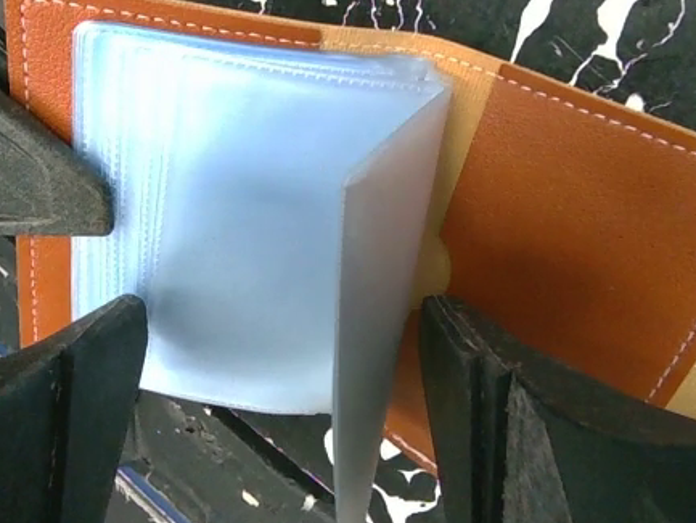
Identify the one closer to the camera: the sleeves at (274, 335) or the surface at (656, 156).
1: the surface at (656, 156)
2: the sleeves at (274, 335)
1
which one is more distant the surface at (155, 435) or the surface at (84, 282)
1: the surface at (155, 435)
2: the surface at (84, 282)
1
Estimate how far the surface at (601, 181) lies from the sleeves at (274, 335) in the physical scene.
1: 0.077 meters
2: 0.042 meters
1
